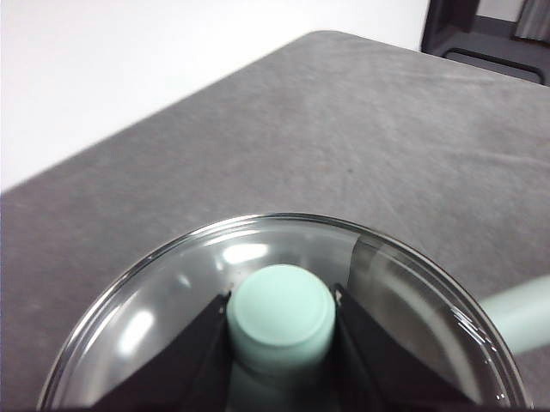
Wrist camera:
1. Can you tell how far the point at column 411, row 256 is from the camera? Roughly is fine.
18 cm
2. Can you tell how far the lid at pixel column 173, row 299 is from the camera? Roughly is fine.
18 cm
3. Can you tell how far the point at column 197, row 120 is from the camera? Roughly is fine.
55 cm
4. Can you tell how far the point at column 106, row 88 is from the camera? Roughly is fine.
49 cm
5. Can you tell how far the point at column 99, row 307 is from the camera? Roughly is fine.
16 cm
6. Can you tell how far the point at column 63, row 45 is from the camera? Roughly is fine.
42 cm
